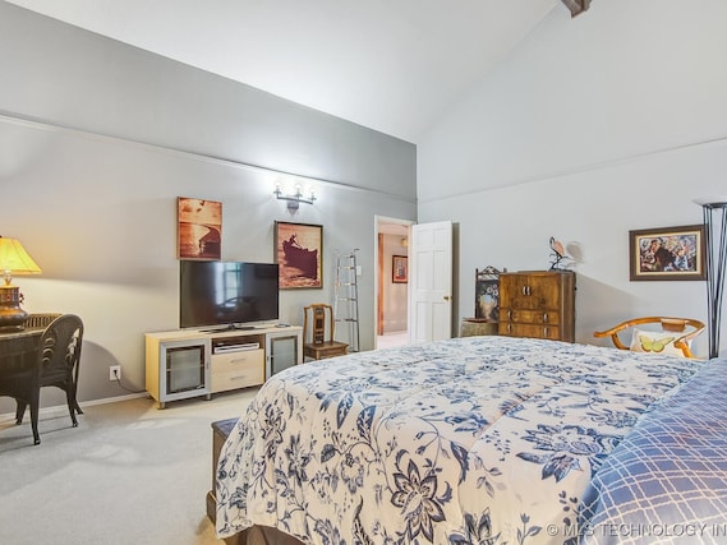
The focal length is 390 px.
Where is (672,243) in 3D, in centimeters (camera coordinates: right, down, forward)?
(303, -29, 374)

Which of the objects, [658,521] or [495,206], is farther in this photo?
[495,206]

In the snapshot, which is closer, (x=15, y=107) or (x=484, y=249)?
(x=15, y=107)

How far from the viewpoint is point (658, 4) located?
12.3 feet

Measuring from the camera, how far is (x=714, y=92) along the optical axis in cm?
352

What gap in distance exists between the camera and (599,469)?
73 centimetres

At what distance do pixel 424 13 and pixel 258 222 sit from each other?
291cm

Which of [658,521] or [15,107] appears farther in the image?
[15,107]

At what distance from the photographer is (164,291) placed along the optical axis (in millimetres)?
3874

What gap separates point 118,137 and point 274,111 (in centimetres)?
171

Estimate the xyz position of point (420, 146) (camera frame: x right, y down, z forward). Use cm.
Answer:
(91, -201, 614)

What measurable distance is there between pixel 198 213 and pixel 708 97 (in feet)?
16.6

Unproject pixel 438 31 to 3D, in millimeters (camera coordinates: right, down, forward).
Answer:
(859, -2752, 4395)

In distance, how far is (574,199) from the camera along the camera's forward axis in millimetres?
4433

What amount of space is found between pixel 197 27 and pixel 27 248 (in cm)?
245

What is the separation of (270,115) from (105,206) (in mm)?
2054

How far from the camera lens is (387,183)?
5.83 m

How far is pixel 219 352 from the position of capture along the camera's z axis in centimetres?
375

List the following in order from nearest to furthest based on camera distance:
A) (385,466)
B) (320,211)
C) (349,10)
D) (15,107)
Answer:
1. (385,466)
2. (15,107)
3. (349,10)
4. (320,211)

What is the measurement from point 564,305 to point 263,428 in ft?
12.0

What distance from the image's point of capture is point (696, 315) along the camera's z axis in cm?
363

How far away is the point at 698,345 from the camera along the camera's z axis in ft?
11.9

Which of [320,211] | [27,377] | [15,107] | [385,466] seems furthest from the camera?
[320,211]
